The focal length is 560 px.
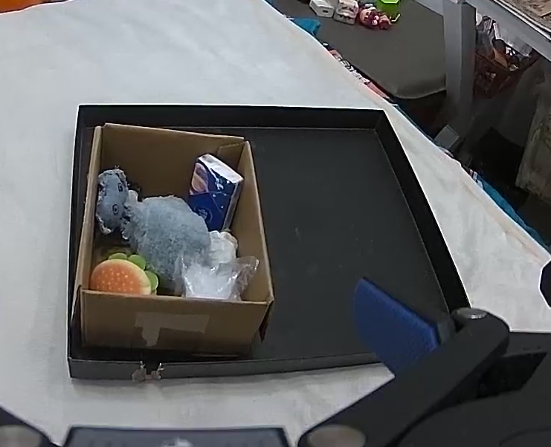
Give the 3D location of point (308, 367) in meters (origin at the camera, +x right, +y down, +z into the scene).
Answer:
(0.031, 0.126, 0.478)

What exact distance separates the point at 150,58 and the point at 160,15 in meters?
0.124

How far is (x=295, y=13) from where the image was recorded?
1.009m

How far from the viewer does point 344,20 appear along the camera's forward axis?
39.97 inches

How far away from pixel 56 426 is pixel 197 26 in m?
0.642

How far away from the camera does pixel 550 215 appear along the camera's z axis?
1.004 meters

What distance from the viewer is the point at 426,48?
1018mm

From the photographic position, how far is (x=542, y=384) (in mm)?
75

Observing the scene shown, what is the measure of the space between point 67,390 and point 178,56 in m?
0.510

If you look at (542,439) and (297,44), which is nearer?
(542,439)

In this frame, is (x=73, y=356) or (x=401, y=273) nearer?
(x=73, y=356)

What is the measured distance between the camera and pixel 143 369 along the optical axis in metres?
0.426

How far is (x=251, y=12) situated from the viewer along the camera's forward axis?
2.874 ft

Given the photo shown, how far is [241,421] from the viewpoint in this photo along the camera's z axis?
1.458ft

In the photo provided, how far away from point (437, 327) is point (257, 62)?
73.4cm

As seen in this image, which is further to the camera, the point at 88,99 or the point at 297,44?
the point at 297,44

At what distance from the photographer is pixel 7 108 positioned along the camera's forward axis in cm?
61.6

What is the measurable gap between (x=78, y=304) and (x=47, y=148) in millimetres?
268

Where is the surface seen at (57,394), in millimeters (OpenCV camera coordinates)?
(-171, 145, 415)

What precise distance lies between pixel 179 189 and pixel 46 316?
0.605 ft

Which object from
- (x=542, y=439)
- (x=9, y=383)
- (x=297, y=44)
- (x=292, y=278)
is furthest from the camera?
(x=297, y=44)

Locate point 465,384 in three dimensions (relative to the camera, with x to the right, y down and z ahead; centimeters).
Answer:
(3.0, 2.5, 8.0)

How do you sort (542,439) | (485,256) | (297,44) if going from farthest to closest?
(297,44) > (485,256) > (542,439)
